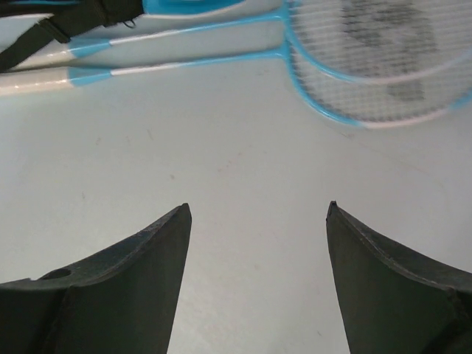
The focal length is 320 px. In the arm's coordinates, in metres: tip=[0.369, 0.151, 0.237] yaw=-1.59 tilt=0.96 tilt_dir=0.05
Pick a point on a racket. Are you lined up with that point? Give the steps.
Racket: at (394, 42)
Spot straight below the gripper: (275, 204)
Gap right in the image ≈ 0.135 m
Gap up in the image ≈ 0.183 m
Image right, in the arm's axes = (cos(yaw), sin(yaw)) = (cos(-1.59), sin(-1.59)) = (-0.019, -1.000)
Image up, in the arm's axes = (-sin(yaw), cos(yaw)) = (1.000, -0.019)
Move = gap right · image right + gap up · image up = 0.135 · (-0.019, -1.000) + 0.183 · (1.000, -0.019) = (0.180, -0.138) m
Goal = tip + move = (0.369, 0.151) + (0.180, -0.138) = (0.549, 0.013) m
Distance to move = √(0.180² + (-0.138)²) = 0.227 m
Lined up (within 0.02 m)? 0.227 ≥ 0.02, so no
